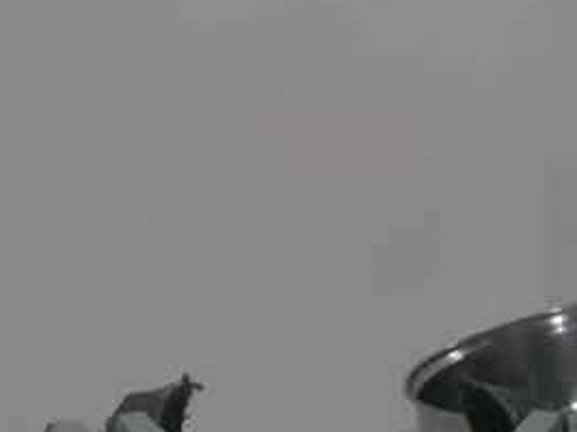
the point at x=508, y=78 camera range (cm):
73
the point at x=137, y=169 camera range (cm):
68
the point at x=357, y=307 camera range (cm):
70
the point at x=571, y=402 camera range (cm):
51
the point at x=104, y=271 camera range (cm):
67
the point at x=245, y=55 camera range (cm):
69
